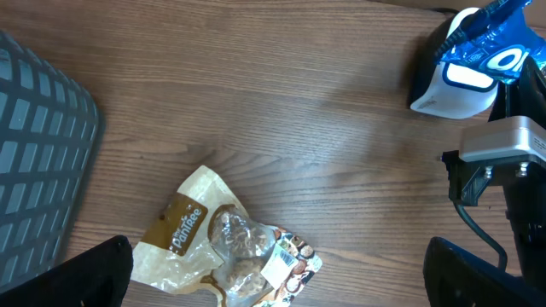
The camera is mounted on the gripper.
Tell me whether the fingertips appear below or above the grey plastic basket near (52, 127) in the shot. below
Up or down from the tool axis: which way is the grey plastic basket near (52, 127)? down
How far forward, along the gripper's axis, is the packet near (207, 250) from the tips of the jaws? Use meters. 0.193 m
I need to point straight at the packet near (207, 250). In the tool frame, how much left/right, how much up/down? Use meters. left by 0.086 m, down by 0.193 m
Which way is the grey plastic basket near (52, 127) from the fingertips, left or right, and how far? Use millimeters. left by 220 mm
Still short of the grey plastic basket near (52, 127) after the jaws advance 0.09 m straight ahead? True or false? true
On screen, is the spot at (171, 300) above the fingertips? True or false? false
